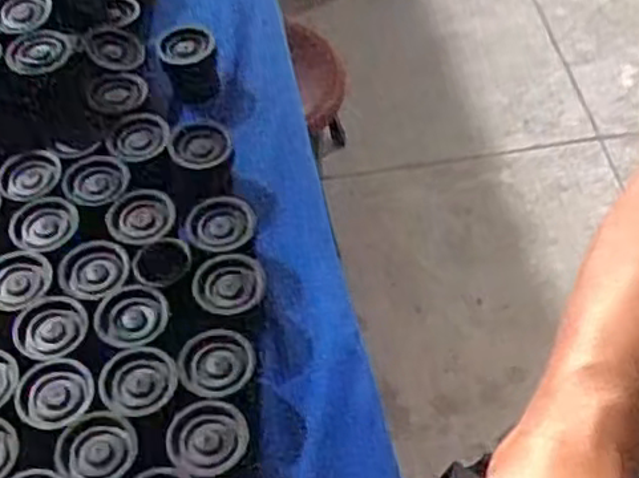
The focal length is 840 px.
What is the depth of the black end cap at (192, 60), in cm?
49.4
